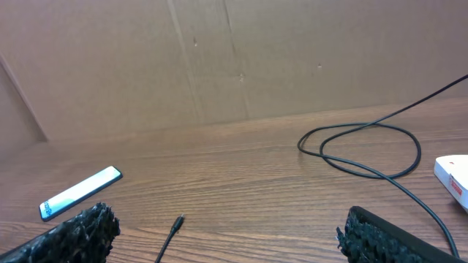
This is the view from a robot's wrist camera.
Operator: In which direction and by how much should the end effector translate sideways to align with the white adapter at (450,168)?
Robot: Right 0.265 m
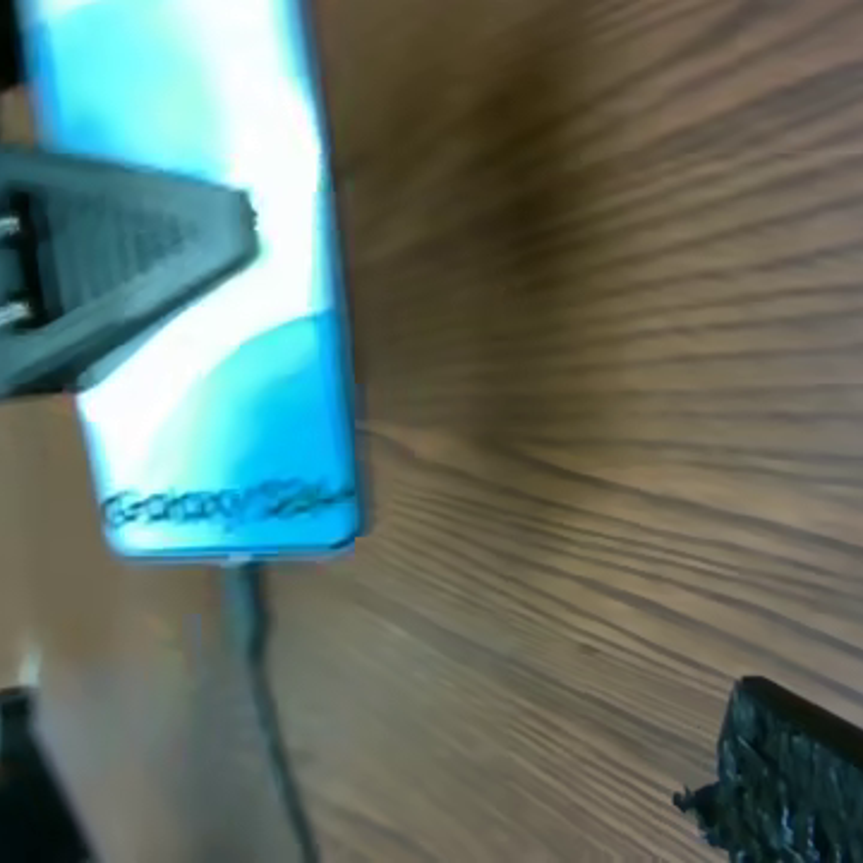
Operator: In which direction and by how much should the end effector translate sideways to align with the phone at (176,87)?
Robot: Left 0.039 m
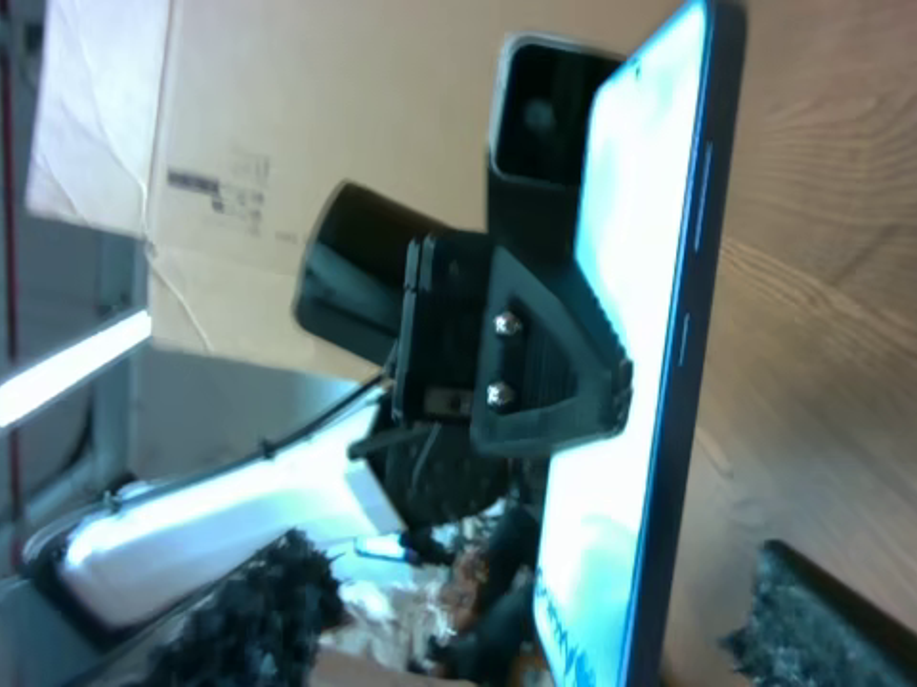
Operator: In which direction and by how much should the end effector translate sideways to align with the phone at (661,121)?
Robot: Right 0.022 m
